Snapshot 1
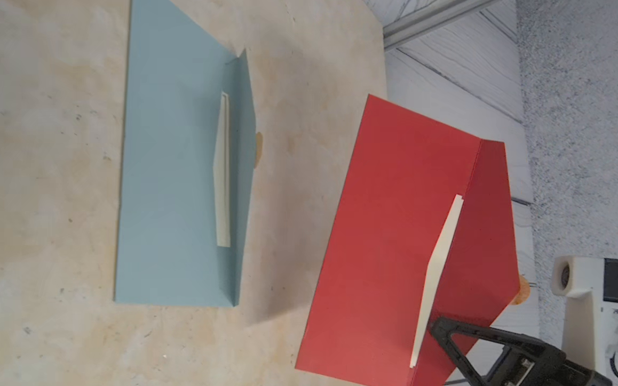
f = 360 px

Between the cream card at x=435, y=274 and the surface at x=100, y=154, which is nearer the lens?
The surface at x=100, y=154
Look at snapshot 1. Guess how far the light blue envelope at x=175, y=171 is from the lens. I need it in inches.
Approximately 10.6 inches
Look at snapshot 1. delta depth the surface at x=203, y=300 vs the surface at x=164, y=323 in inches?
Approximately 1.4 inches
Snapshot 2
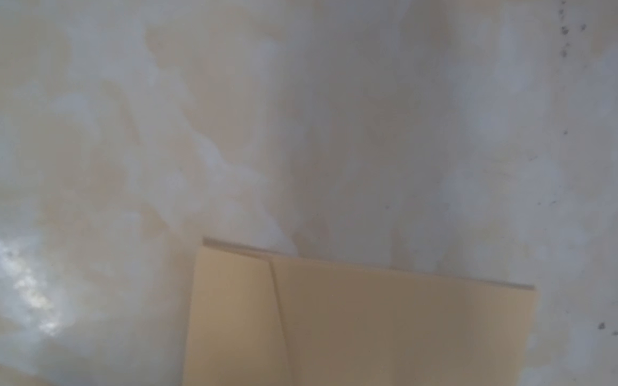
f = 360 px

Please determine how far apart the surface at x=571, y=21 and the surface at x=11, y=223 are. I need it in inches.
Approximately 6.2 inches
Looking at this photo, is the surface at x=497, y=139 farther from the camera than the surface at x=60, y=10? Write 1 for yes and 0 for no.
1
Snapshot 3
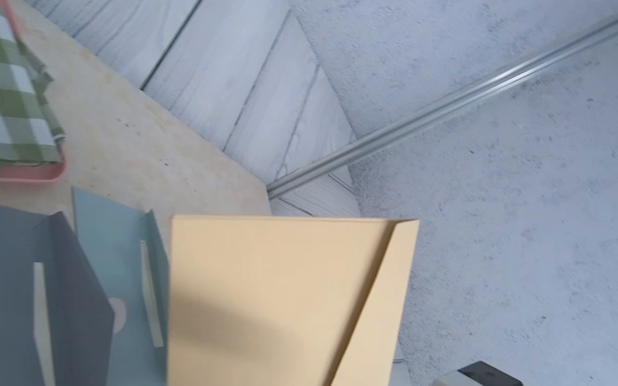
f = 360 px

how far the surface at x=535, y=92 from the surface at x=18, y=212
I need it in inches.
Approximately 35.8 inches
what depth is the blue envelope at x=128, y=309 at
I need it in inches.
Approximately 14.5 inches
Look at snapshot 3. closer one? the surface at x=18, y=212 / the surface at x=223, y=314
The surface at x=223, y=314
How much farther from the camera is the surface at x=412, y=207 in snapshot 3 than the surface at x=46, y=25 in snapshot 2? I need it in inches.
30.7 inches
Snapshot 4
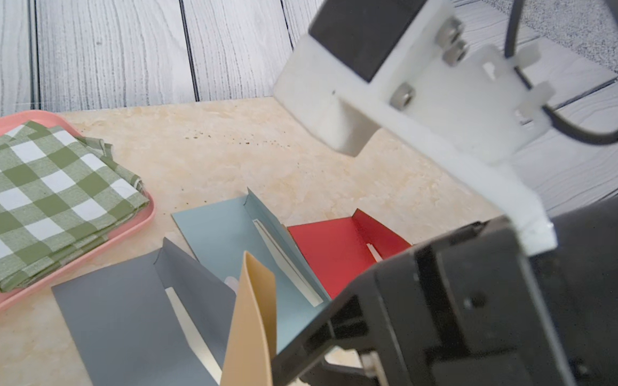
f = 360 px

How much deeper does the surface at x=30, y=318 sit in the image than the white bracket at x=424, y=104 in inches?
Approximately 5.3 inches
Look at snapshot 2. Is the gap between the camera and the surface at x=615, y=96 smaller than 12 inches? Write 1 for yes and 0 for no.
1
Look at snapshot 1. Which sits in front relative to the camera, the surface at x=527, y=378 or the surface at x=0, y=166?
The surface at x=0, y=166
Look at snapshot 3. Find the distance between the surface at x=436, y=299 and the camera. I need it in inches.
Approximately 30.7 inches
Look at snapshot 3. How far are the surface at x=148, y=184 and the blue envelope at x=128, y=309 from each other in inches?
Approximately 7.1 inches
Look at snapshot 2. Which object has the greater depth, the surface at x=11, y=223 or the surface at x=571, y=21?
The surface at x=571, y=21
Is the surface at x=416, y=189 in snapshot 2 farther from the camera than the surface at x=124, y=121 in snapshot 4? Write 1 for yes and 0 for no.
0
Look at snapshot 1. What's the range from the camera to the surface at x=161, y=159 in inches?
Approximately 10.2 inches
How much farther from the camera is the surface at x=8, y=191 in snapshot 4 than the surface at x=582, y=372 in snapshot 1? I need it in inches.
2.0 inches
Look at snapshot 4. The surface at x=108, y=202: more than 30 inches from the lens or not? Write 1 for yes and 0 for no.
0
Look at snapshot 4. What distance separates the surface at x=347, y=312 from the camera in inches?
Approximately 4.5 inches
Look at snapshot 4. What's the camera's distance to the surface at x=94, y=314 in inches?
Approximately 11.0 inches
